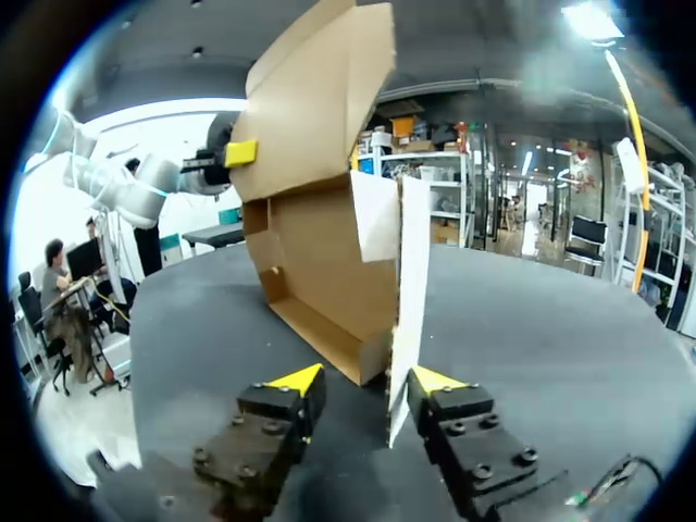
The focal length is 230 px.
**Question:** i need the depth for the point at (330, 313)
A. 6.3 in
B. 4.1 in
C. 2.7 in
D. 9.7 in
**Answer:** D. 9.7 in

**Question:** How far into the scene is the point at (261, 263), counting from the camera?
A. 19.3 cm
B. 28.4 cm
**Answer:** B. 28.4 cm

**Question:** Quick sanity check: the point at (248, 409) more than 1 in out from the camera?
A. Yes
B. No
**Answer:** A. Yes

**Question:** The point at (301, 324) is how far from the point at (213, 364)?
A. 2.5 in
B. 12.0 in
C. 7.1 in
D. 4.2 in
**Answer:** D. 4.2 in

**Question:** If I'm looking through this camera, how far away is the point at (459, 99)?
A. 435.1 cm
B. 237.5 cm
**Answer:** B. 237.5 cm

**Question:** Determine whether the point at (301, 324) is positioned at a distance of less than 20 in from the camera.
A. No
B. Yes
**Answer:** B. Yes

